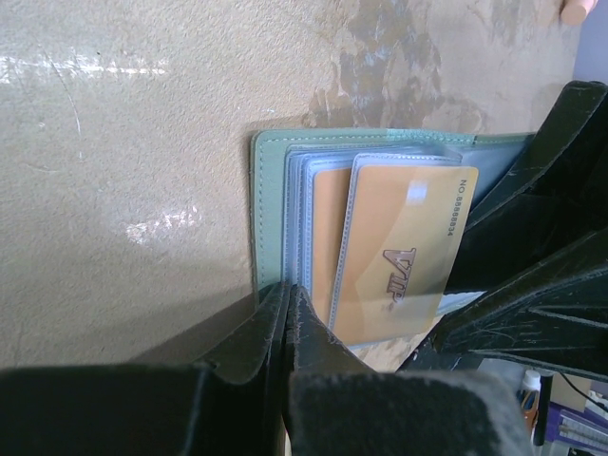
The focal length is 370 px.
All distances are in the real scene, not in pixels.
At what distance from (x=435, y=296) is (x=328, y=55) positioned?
115mm

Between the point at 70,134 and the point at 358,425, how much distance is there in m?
0.093

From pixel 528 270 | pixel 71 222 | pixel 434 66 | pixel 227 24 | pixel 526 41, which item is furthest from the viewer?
pixel 526 41

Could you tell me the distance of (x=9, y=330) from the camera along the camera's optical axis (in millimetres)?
86

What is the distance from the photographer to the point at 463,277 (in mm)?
172

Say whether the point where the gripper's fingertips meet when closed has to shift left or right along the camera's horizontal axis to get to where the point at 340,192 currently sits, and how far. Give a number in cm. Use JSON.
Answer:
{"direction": "right", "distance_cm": 2.0}

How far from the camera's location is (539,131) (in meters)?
0.169

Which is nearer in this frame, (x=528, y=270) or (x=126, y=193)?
(x=126, y=193)

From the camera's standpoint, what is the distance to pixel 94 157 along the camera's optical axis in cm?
9.2

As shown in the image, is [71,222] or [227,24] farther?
[227,24]

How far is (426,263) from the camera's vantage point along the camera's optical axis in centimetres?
16.1

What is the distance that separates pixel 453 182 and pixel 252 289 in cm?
8.9

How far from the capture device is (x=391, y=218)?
0.482 ft

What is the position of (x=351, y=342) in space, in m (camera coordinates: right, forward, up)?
(0.019, 0.172, -0.052)

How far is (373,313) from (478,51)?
0.212 meters

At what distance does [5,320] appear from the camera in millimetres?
85

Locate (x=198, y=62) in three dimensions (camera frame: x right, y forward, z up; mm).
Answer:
(-33, 108, 50)

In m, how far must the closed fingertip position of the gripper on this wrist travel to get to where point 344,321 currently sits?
0.032

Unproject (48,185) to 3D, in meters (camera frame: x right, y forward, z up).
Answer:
(-0.062, 0.086, 0.011)

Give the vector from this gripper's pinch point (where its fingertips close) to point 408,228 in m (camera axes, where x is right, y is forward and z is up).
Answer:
(0.048, 0.002, 0.025)

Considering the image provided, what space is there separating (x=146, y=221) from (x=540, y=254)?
0.175 metres

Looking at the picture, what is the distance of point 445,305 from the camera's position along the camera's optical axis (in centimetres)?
19.1

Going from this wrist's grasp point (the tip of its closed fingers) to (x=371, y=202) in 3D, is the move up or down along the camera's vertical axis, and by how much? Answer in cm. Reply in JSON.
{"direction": "up", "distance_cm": 3.5}

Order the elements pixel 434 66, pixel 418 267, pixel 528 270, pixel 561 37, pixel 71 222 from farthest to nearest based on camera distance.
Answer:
pixel 561 37 → pixel 434 66 → pixel 418 267 → pixel 528 270 → pixel 71 222

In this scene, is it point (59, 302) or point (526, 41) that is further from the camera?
point (526, 41)

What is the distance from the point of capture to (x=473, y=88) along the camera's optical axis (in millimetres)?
270

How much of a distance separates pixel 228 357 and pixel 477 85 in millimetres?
277
